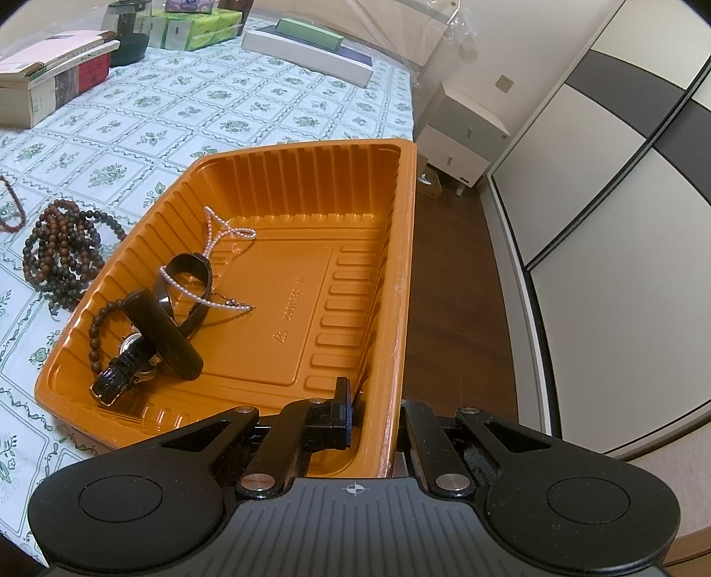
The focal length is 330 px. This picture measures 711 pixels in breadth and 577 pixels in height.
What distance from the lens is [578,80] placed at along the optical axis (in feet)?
3.732

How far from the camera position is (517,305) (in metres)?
1.255

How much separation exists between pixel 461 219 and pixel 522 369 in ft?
2.750

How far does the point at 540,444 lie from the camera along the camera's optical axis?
6.4 cm

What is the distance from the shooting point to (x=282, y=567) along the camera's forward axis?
0.035 meters

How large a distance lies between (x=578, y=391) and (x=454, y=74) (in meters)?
1.658

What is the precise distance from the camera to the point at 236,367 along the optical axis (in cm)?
19.9

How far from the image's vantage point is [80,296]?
0.644ft

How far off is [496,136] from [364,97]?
1.075m

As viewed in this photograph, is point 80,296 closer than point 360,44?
Yes

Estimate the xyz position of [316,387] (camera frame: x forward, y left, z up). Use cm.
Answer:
(18.5, 2.1, -4.6)

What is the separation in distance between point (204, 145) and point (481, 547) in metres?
0.461

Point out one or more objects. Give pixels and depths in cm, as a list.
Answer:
- orange tray [285,311]: 22.4 cm

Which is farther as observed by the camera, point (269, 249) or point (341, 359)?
point (269, 249)

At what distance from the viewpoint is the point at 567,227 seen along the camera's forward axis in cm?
109.3

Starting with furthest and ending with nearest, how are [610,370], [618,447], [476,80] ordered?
[476,80], [610,370], [618,447]

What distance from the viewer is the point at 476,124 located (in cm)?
138.8

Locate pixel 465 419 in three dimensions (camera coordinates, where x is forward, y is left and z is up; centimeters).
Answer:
(8.2, -3.0, -3.0)
